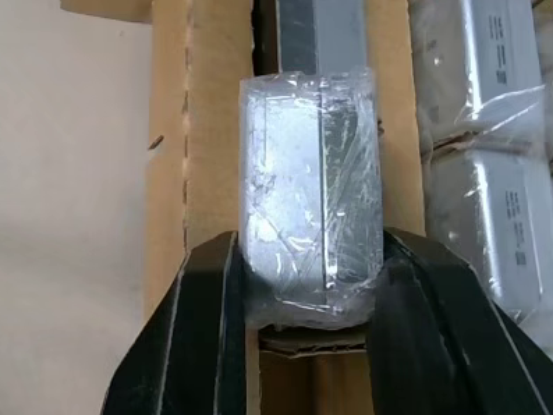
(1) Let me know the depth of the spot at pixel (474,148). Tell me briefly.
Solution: 129 mm.
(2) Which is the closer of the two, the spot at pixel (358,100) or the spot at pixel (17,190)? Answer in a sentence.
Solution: The spot at pixel (358,100) is nearer the lens.
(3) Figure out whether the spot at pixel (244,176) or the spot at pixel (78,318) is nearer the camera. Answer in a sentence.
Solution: The spot at pixel (244,176) is in front.
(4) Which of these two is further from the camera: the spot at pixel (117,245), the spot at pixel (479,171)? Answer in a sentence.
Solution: The spot at pixel (117,245) is further away.
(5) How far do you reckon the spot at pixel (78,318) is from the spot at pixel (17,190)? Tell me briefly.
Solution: 38 mm or so.
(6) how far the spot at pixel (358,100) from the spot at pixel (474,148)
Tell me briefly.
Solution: ~49 mm
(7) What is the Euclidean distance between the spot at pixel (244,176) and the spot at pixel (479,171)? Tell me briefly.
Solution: roughly 63 mm
